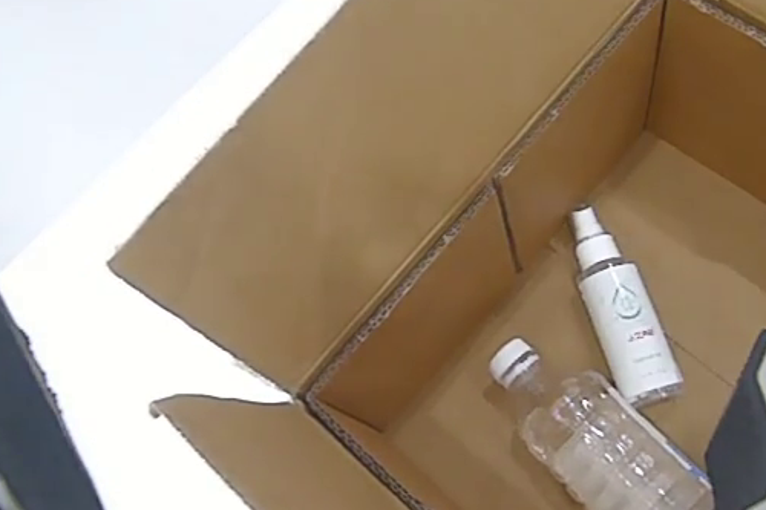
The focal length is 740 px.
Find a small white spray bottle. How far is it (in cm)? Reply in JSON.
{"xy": [616, 297], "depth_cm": 46.4}
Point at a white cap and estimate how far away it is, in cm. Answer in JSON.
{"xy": [513, 354], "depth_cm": 46.3}
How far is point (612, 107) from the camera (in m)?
0.44
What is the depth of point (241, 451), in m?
0.27
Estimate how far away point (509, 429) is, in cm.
49.5
